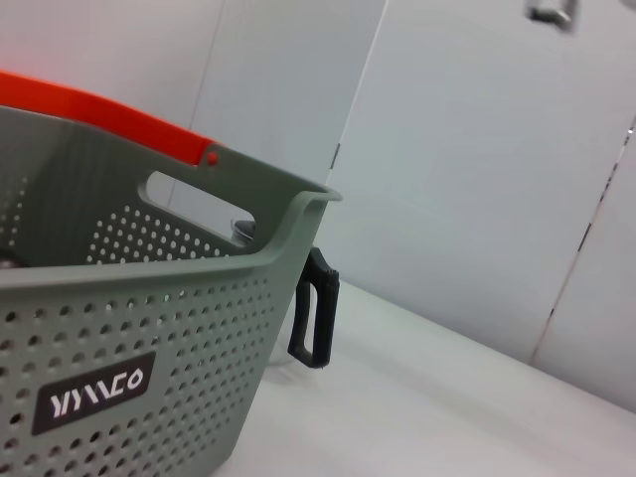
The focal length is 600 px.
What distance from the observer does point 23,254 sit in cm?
47.2

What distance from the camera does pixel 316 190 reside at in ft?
1.279

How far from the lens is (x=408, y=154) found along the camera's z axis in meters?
0.944

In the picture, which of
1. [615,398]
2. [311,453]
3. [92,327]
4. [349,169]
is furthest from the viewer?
[349,169]

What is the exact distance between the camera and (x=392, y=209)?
3.147ft

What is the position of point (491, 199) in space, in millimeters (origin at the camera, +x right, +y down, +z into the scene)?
(264, -63, 894)

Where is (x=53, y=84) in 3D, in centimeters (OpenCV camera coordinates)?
(-19.3, -11.7, 45.6)

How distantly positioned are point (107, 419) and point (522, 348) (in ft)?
2.438

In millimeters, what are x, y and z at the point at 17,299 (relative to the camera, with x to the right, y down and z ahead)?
(-94, 18, 195)

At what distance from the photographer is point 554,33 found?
84.8 centimetres

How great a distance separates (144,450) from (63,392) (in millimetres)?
77

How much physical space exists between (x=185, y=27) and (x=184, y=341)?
38.5 centimetres

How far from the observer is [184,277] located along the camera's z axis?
0.851ft

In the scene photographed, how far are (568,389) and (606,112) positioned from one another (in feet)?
1.234

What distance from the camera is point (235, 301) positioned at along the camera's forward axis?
313 millimetres

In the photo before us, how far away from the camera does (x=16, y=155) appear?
44.7cm

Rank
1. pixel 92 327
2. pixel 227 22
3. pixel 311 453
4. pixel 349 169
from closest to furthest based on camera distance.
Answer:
pixel 92 327 < pixel 311 453 < pixel 227 22 < pixel 349 169

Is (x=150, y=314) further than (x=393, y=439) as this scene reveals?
No

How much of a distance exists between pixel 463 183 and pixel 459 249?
0.100m

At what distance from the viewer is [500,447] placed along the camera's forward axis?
572 mm

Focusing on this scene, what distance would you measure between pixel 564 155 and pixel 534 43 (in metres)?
0.164

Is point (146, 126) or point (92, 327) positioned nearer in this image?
point (92, 327)

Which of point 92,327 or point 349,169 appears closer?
point 92,327
